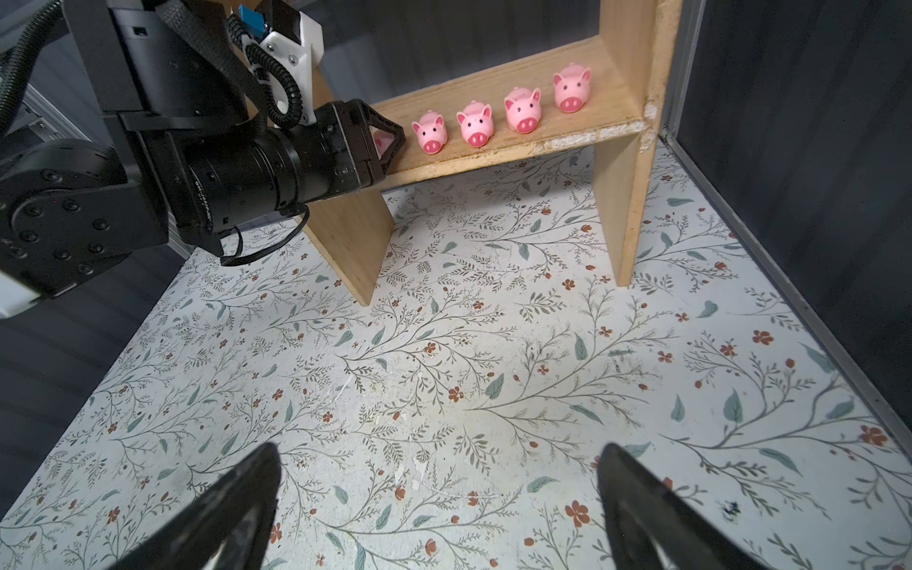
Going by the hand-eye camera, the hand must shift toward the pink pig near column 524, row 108 up.
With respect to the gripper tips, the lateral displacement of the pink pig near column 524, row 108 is 8.0 centimetres to the right.
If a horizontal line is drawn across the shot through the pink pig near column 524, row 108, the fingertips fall below it.
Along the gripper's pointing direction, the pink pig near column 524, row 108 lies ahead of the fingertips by 26.0 centimetres.
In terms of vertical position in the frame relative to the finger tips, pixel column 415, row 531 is further down.
